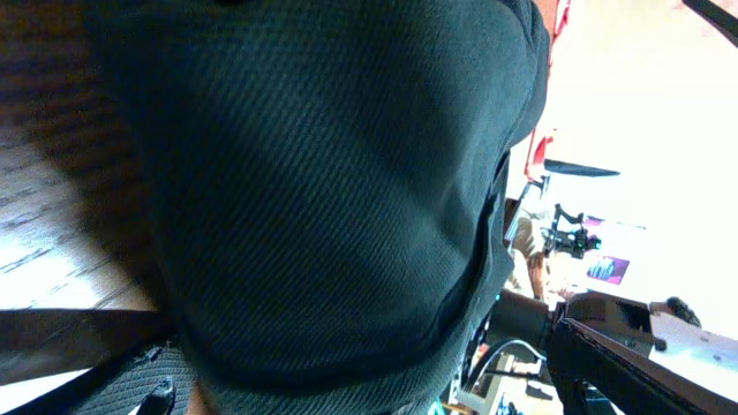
Q: lateral offset of the dark garment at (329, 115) from the end effector's fingertips.
left 0.2 inches
As seen by the hand camera, should the hand move up or down to line up on the dark garment?
up
Distance of the dark garment from the lens?
~1.9 inches
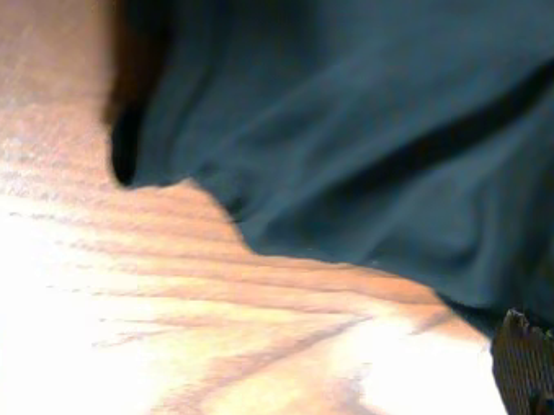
Q: lateral offset of the dark garment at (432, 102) from the end effector's fingertips.
right 3.6 inches
Distance of the dark garment from the lens?
~10.3 inches
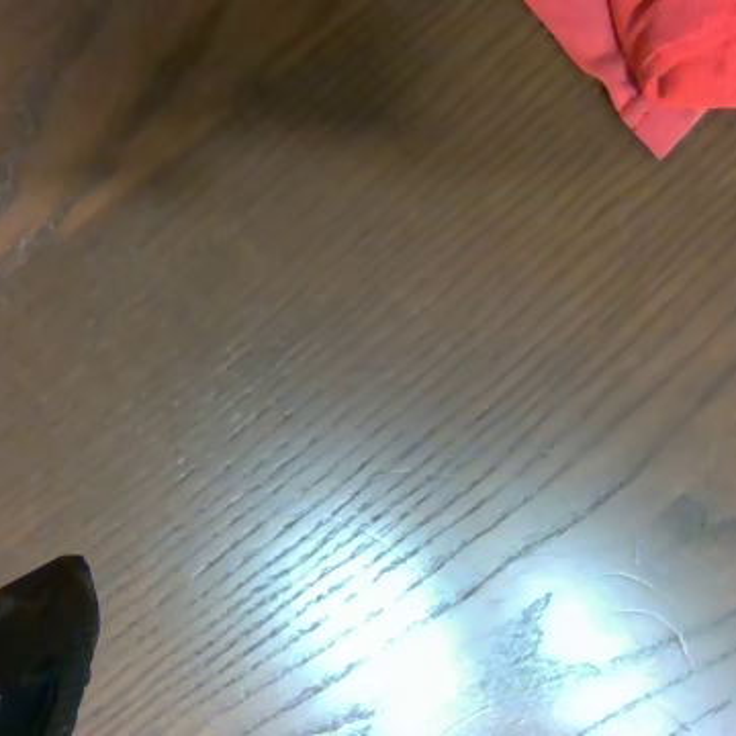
Q: lateral offset of the fabric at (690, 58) from the end effector's fingertips.
right 3.0 inches
Distance of the fabric from the lens?
~7.3 inches
